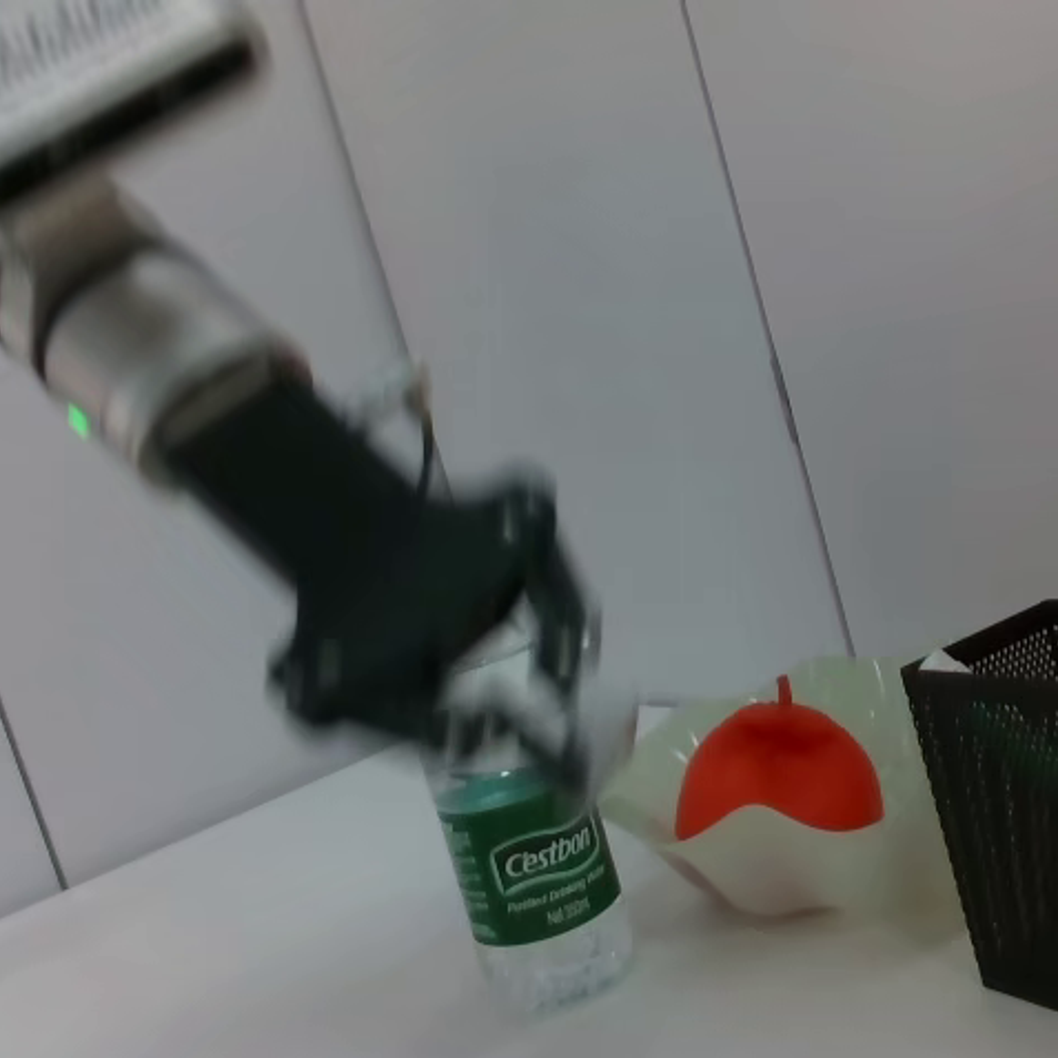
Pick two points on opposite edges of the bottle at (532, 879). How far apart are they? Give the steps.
Real size ≈ 5.5 cm
Edge pixels: (464, 898), (610, 858)
Apparent size = √((610 − 464)² + (898 − 858)²) = 151 px
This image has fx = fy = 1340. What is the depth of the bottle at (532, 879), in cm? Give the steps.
Depth = focal length × real size ÷ apparent size = 1340 × 5.5 ÷ 151 = 48.8 cm
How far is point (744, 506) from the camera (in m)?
0.78
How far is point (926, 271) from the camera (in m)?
0.63
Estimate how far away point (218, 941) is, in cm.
68.1
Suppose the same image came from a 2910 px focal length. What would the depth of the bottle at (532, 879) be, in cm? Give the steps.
Depth = focal length × real size ÷ apparent size = 2910 × 5.5 ÷ 151 = 106.0 cm
